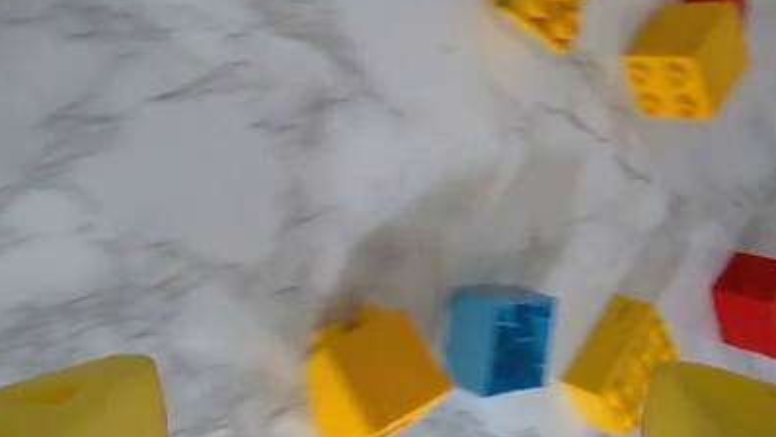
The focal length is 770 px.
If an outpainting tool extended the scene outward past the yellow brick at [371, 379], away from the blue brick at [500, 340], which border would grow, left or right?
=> left
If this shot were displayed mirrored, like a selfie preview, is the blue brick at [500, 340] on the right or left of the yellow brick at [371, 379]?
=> left
